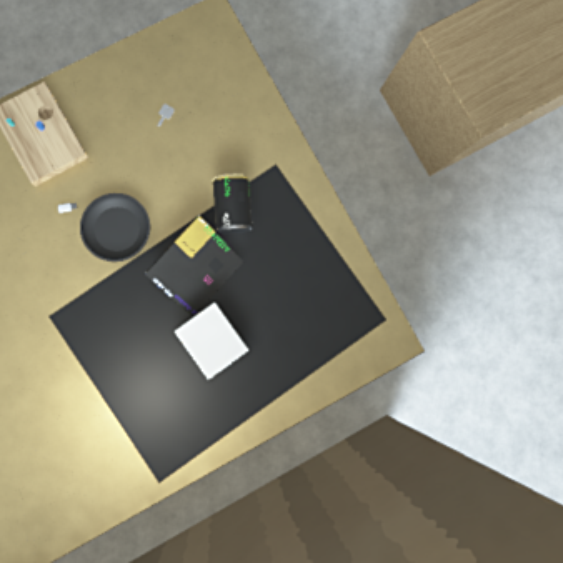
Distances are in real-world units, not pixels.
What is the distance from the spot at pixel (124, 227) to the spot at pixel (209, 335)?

29 cm

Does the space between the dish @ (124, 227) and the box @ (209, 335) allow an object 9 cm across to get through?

Yes

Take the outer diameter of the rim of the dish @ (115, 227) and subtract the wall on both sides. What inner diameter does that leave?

13 cm

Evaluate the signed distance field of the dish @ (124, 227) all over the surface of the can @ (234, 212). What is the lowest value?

13 cm

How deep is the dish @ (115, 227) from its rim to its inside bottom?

2 cm

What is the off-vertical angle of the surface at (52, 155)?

90°

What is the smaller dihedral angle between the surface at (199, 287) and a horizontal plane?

30°

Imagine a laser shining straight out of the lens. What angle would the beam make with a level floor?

82°

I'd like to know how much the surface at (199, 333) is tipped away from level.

0°

